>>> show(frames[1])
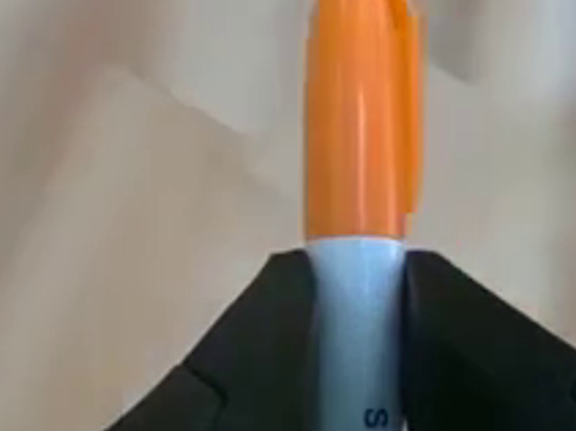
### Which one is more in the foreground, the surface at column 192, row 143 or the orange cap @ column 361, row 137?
The orange cap @ column 361, row 137.

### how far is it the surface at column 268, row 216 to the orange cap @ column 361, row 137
About 7.3 inches.

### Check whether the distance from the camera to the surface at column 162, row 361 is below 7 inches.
No.

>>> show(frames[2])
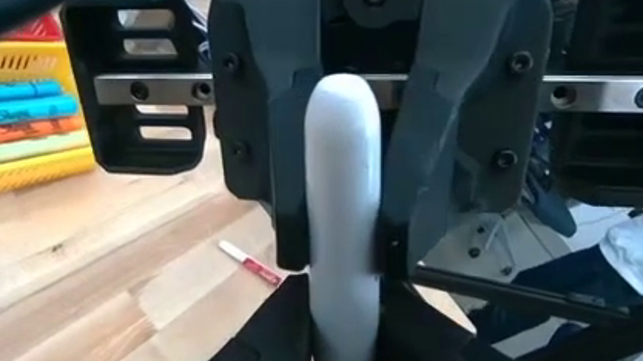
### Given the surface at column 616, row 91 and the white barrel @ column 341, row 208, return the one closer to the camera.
The white barrel @ column 341, row 208.

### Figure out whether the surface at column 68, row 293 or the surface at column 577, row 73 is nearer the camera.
The surface at column 577, row 73.

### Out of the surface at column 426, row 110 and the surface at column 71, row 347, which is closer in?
The surface at column 426, row 110.

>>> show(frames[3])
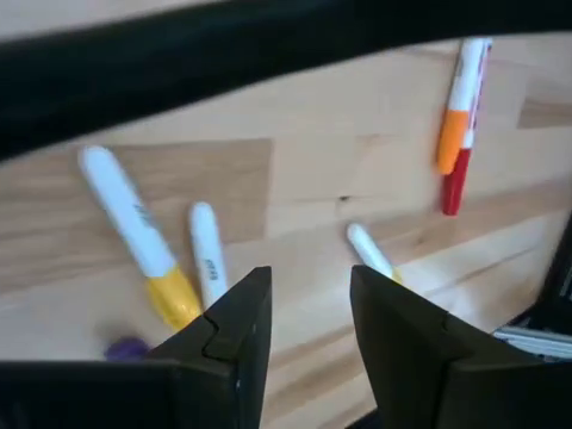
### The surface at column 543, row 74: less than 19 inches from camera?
Yes.

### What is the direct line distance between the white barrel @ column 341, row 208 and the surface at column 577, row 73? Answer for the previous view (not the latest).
About 4.2 inches.

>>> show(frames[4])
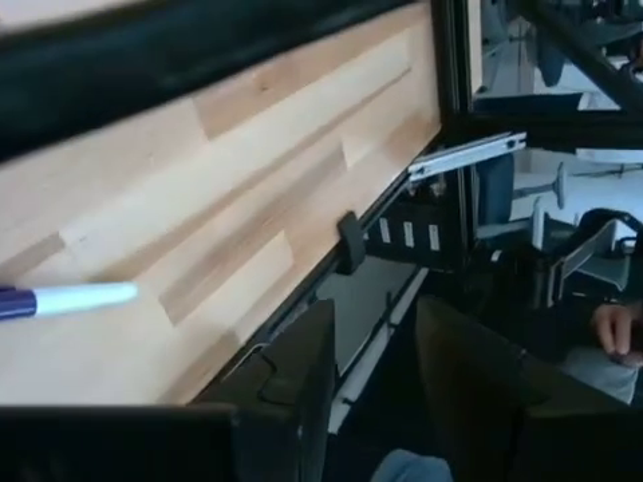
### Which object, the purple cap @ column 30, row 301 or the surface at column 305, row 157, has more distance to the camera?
The surface at column 305, row 157.

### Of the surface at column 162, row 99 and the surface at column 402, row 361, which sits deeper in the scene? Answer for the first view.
The surface at column 162, row 99.

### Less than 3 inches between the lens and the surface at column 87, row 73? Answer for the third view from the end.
No.

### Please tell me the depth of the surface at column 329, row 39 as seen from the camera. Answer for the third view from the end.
About 5.8 inches.

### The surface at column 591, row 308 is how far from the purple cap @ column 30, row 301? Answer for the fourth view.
About 24.6 inches.

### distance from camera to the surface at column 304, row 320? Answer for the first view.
About 3.4 inches.

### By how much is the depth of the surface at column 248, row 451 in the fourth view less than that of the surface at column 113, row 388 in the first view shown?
8.0 inches.

